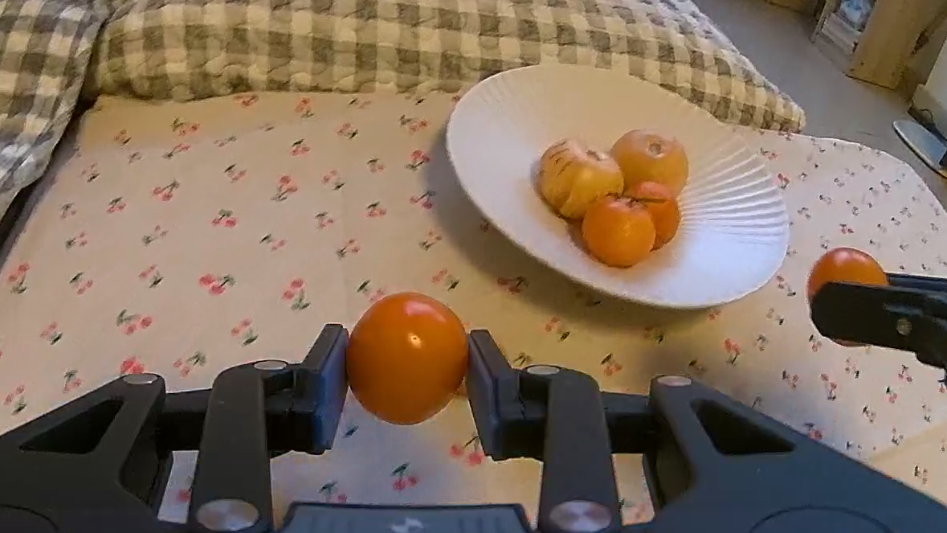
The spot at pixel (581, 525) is 17.3 cm above the tabletop.
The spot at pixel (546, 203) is 1.5 cm above the tabletop.
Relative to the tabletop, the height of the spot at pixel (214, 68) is 2.1 cm.
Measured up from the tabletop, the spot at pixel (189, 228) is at 0.0 cm.
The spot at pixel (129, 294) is 0.0 cm above the tabletop.
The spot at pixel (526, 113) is 3.0 cm above the tabletop.
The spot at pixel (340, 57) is 2.6 cm above the tabletop.
